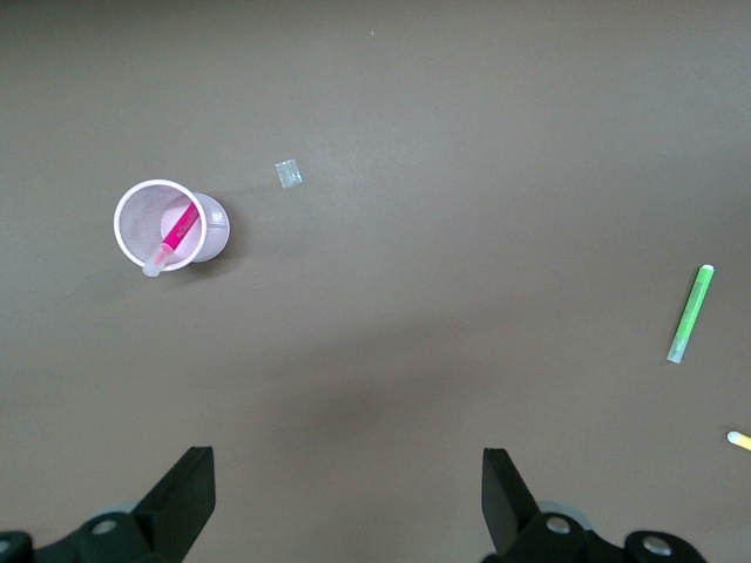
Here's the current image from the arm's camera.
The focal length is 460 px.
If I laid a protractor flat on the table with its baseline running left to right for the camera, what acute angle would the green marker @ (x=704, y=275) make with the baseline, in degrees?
approximately 75°
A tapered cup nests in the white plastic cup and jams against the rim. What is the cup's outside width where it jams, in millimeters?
approximately 82 mm
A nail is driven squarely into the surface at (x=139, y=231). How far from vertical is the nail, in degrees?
approximately 86°
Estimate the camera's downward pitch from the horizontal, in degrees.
approximately 84°
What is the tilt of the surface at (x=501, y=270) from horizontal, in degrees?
approximately 0°
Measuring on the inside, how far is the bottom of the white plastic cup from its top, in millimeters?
approximately 87 mm
